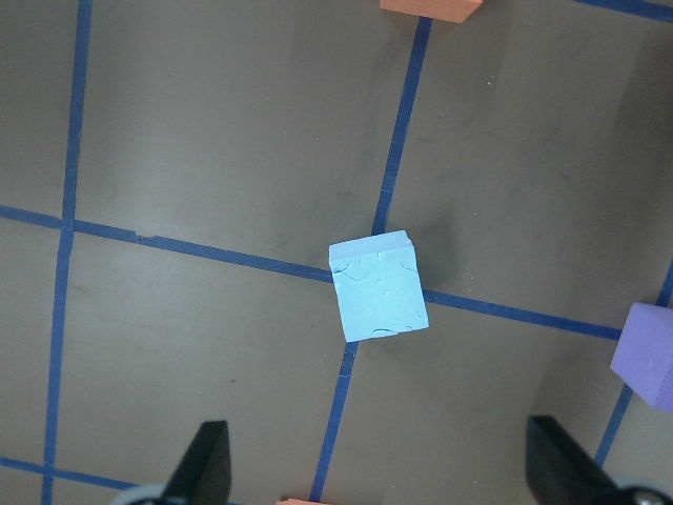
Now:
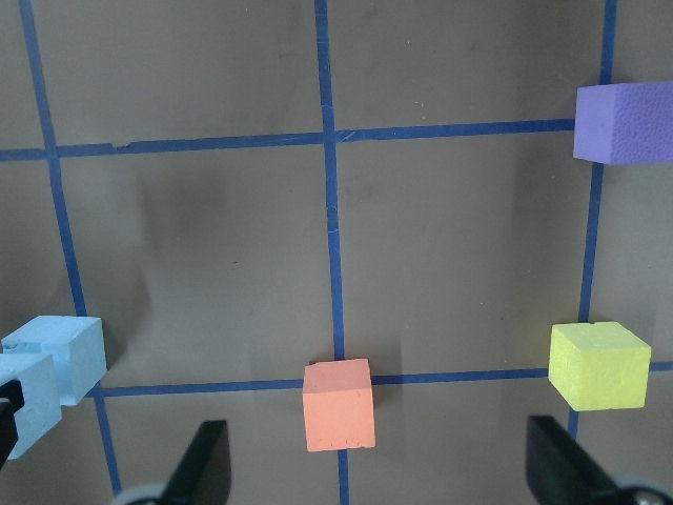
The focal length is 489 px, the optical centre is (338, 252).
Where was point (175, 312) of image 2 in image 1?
[154, 414]
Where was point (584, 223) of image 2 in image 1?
[602, 431]
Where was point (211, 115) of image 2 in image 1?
[250, 231]
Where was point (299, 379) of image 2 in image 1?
out of view
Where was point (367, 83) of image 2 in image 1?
[421, 242]
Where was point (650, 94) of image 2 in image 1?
out of view
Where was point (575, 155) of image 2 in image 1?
[612, 367]
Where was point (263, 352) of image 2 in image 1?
[237, 476]
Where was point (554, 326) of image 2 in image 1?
out of view
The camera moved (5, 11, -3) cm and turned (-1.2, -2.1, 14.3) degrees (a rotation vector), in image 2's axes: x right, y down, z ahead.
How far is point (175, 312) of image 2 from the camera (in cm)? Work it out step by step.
In image 1: (154, 414)
Lens distortion: small
With the camera's turn undone = (154, 414) rotated by (1.2, 2.1, -14.3) degrees = (219, 438)
Shift in y = 438 - 312 = 126 px
Pixels from centre = 438 - 252 = 186 px
Depth = (focal length × move down - pixels from centre × move ahead) / shift = (489 × 11 - 186 × (-3)) / 126 = (5379 - (-558)) / 126 = 5937 / 126 = 47.1 cm
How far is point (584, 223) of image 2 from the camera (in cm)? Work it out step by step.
In image 1: (602, 431)
Lens distortion: small
With the camera's turn undone = (602, 431) rotated by (1.2, 2.1, -14.3) degrees = (660, 350)
Shift in y = 350 - 223 = 127 px
Pixels from centre = 350 - 252 = 98 px
Depth = (focal length × move down - pixels from centre × move ahead) / shift = (489 × 11 - 98 × (-3)) / 127 = (5379 - (-294)) / 127 = 5673 / 127 = 44.7 cm
